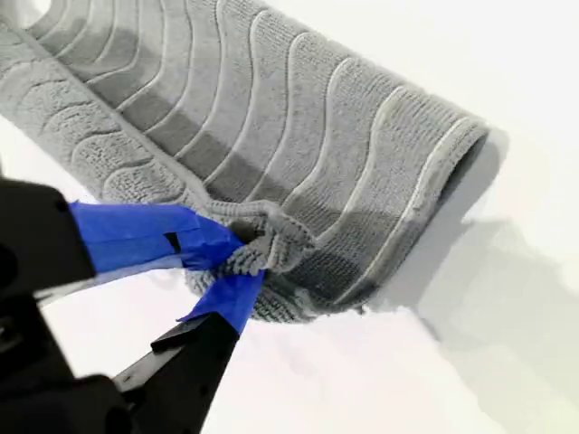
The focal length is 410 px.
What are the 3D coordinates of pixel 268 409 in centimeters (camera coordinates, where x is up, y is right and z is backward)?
(-11.3, -1.4, -24.0)

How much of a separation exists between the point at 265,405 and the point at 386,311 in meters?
0.109

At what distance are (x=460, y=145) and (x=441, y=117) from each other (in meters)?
0.012

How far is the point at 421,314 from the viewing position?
17.2 centimetres

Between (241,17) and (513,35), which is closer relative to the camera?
(513,35)

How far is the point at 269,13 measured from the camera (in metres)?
0.176

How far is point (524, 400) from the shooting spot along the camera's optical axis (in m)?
0.153

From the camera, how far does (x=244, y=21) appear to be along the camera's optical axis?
0.180m

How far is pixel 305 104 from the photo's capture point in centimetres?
16.6

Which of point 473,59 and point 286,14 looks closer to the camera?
point 473,59

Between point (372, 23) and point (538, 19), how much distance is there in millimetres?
56

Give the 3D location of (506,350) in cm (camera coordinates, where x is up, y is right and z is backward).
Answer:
(-5.0, 8.0, -15.3)

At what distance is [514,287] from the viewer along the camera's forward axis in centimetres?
14.7

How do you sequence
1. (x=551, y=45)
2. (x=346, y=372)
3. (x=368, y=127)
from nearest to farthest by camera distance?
(x=551, y=45) < (x=368, y=127) < (x=346, y=372)

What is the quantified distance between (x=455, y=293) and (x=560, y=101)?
3.02 inches

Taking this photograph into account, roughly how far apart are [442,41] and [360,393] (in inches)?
6.22

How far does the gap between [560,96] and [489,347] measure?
0.093m

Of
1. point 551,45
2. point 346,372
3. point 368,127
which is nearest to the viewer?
point 551,45

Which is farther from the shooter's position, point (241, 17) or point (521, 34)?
point (241, 17)

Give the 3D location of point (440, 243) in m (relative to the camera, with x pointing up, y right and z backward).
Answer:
(-0.010, 0.057, -0.159)

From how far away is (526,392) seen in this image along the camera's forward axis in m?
0.152

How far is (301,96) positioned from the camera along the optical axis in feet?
0.547

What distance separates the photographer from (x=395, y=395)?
187 mm
